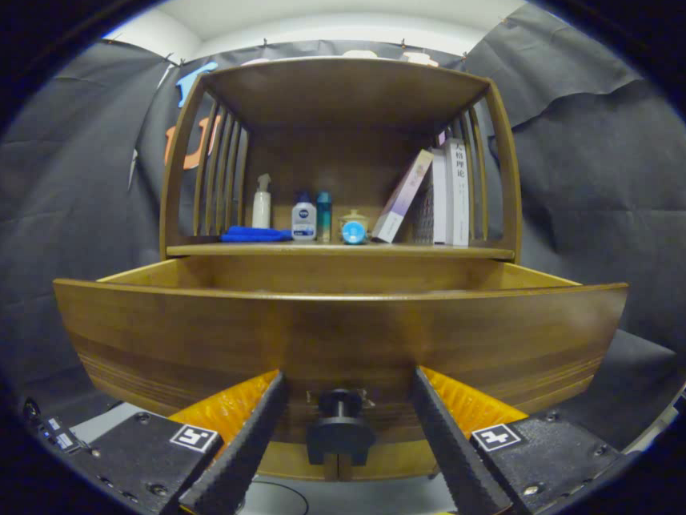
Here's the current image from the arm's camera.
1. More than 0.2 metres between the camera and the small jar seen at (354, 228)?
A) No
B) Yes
B) Yes
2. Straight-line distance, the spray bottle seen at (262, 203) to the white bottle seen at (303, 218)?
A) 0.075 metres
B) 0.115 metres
B) 0.115 metres
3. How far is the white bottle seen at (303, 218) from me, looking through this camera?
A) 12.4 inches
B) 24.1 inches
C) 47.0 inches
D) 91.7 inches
B) 24.1 inches
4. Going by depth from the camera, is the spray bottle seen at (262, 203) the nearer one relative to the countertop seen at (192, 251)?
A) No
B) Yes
A) No
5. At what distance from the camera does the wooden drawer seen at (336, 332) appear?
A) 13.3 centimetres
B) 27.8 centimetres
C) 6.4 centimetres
A) 13.3 centimetres
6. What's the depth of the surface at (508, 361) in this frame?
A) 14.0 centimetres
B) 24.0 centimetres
A) 14.0 centimetres
